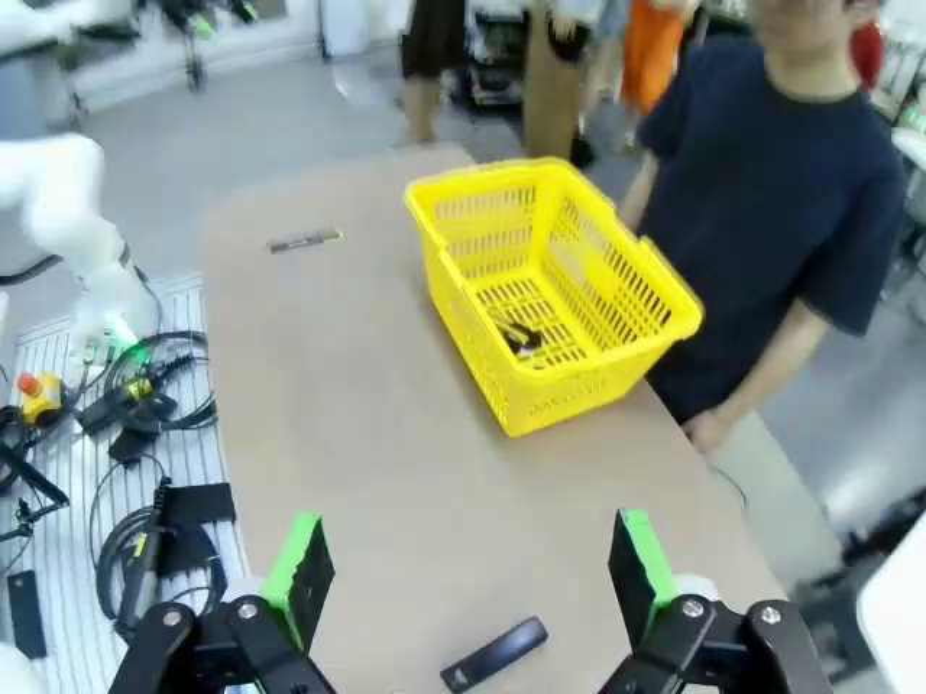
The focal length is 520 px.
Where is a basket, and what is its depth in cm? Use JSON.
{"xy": [528, 246], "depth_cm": 83.4}
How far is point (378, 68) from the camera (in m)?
3.454
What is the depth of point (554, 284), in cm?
82.6
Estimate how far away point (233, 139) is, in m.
2.782
